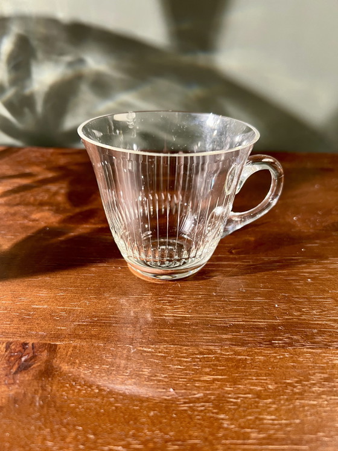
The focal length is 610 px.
Prompt: Check whether the distance from the camera to the spot at pixel (22, 216) is below 7 in. Yes or no?
Response: No.

Prompt: What distance separates the cup rim at (166, 153) from the camera? Reply in plain English.
Response: The estimated depth of the cup rim at (166, 153) from the camera is 11.8 in.

Prompt: Estimate depth: the glass cup at (174, 185). Reply in plain English.
Response: The range from the camera to the glass cup at (174, 185) is 11.1 in.

Prompt: Where along the depth axis is the cup handle at (269, 197), counting from the camera? Reply in plain English.
Response: From where the picture was taken, the cup handle at (269, 197) is about 12.1 in away.

Prompt: I need the depth offset of the spot at pixel (46, 225) relative to the cup base at (162, 275), please. Reply in plain English.
Response: The depth of the spot at pixel (46, 225) minus the depth of the cup base at (162, 275) comes out to 2.1 in.

Prompt: Guess how far the spot at pixel (84, 223) is from the lens. Reply in plain English.
Response: In this image, the depth of the spot at pixel (84, 223) is roughly 14.2 in.

Prompt: If I'm looking through this camera, how far away is the spot at pixel (186, 384)? Reply in plain English.
Response: Seen from the camera, the spot at pixel (186, 384) lies at a depth of 9.6 in.

